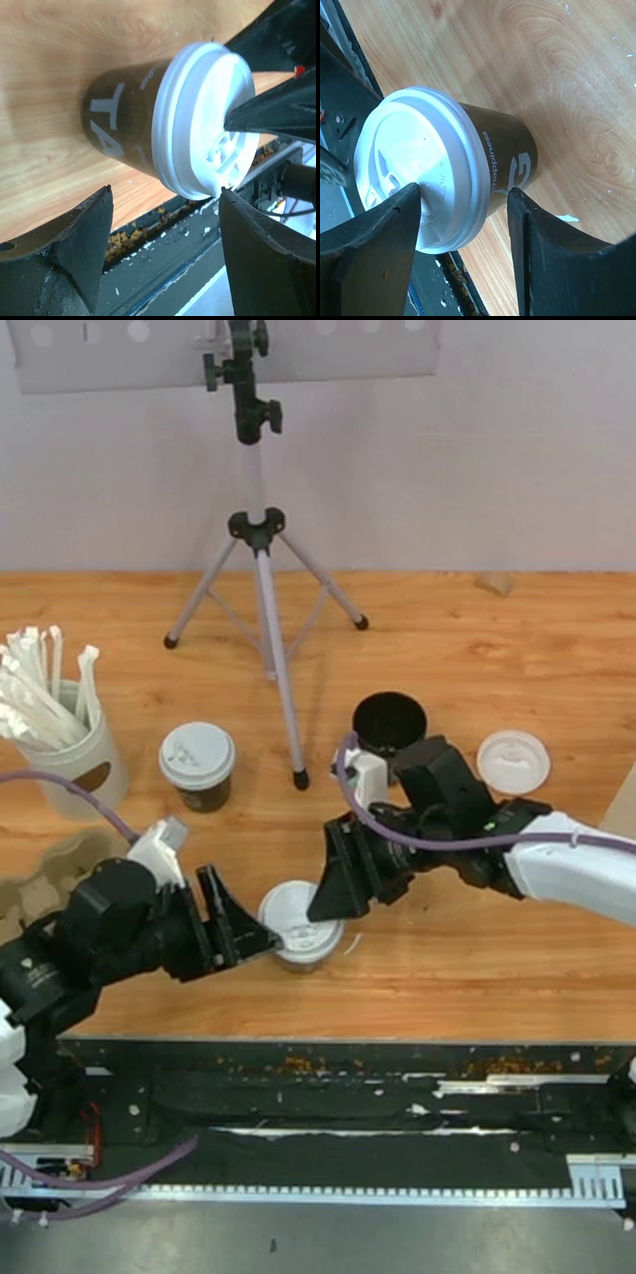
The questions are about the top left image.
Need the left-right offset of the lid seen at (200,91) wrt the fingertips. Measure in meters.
right by 0.016 m
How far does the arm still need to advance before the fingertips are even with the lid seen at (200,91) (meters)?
0.025 m
